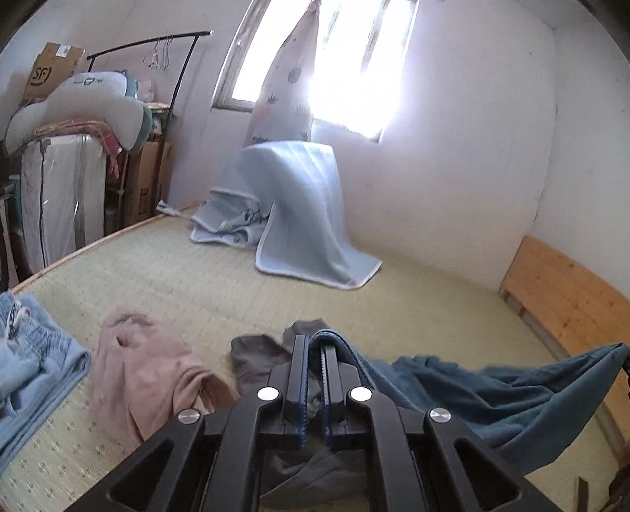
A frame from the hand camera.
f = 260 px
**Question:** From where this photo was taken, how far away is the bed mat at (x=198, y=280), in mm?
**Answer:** About 605 mm

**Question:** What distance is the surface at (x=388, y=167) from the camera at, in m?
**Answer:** About 1.228 m

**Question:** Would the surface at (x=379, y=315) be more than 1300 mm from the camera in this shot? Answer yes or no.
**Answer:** No

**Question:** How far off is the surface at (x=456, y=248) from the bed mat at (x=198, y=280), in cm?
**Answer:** About 132.6 cm

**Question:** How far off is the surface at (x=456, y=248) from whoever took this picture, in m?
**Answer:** About 1.321 m

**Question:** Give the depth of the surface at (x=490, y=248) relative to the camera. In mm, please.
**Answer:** About 1299 mm

